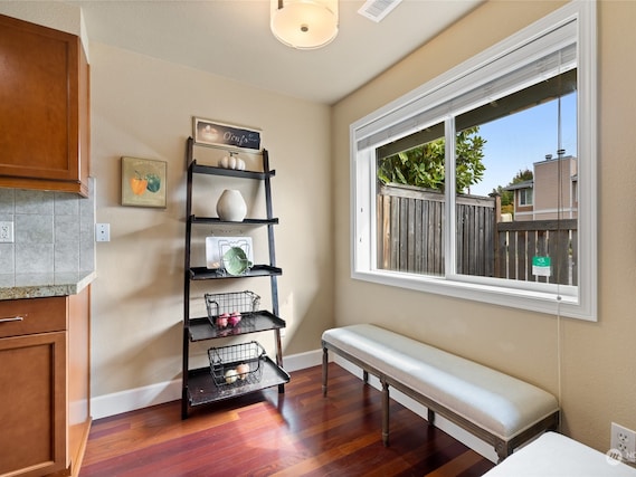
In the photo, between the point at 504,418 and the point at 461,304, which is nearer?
the point at 504,418

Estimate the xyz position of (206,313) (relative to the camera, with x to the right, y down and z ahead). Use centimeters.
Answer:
(-85, 57, 249)

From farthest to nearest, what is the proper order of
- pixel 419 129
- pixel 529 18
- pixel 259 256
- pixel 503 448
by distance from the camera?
1. pixel 259 256
2. pixel 419 129
3. pixel 529 18
4. pixel 503 448

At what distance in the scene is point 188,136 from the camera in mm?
2433

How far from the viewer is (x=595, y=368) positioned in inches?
50.7

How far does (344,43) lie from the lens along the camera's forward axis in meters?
2.08

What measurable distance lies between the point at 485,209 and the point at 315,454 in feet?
5.58

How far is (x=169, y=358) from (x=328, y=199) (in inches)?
72.3

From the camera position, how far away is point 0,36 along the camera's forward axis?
1.58m

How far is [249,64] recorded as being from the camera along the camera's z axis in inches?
92.9

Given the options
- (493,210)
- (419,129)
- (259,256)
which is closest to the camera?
(493,210)

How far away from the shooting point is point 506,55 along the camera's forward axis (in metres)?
1.61

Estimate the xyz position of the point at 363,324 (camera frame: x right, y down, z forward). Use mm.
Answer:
(378, 702, 2596)

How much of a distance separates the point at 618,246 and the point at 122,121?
112 inches

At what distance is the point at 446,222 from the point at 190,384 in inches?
81.8

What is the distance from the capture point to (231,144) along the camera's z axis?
2.57m

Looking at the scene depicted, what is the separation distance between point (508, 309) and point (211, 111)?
2.43 metres

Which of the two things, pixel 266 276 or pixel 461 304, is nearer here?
pixel 461 304

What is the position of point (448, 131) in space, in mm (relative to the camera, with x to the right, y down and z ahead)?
(852, -697, 2042)

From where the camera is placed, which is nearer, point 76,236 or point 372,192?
point 76,236

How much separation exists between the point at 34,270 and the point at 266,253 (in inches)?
57.0

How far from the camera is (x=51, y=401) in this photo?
1.45m

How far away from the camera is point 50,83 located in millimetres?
1676
